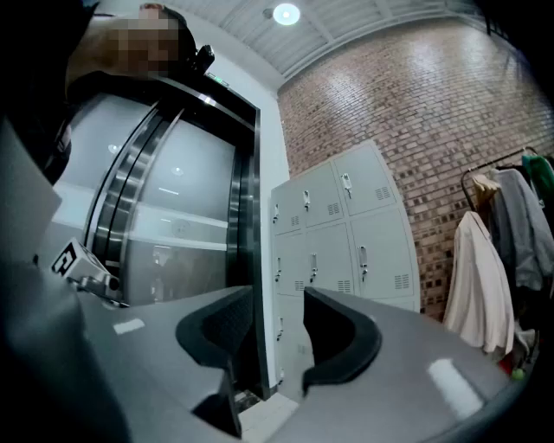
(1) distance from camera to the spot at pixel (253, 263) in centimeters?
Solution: 88.8 cm
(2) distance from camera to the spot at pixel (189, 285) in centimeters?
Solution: 71.6 cm
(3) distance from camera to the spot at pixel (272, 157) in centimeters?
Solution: 150.7 cm
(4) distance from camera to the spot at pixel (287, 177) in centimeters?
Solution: 161.9 cm
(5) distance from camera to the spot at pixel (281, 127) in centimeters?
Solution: 204.4 cm
